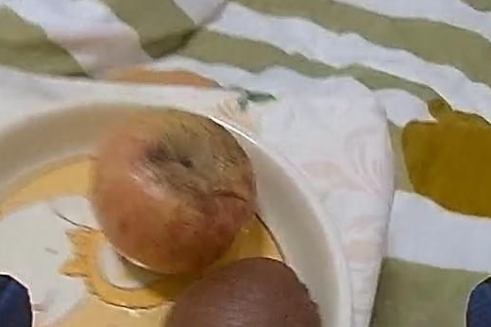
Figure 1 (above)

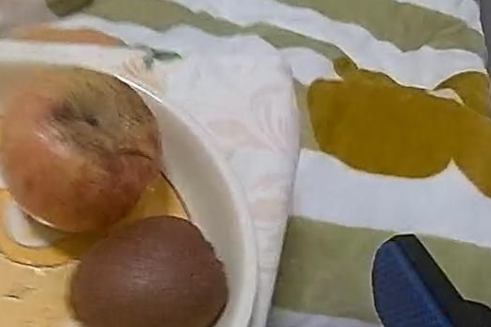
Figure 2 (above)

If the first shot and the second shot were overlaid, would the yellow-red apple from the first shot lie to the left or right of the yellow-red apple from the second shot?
right
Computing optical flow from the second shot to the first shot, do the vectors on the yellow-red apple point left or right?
right
